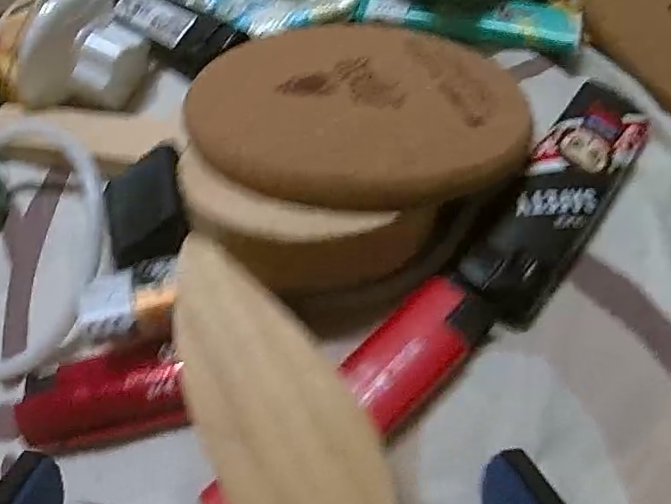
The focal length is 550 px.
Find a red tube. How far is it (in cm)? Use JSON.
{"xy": [102, 397], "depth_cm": 13.2}
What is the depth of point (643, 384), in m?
0.110
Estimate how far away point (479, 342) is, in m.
0.125
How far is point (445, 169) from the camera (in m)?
0.117
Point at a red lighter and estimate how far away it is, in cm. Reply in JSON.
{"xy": [399, 360], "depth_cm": 12.0}
